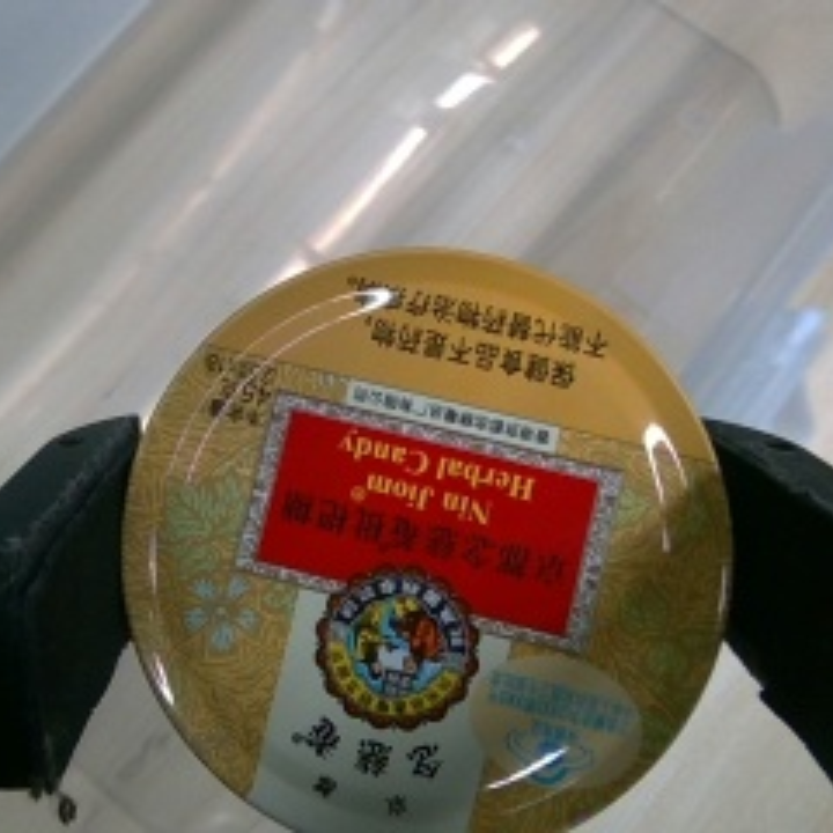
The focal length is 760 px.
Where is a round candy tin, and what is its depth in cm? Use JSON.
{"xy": [425, 560], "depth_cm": 8.1}
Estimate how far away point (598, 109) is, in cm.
24.9
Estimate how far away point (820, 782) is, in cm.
21.4
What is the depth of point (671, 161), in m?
0.246
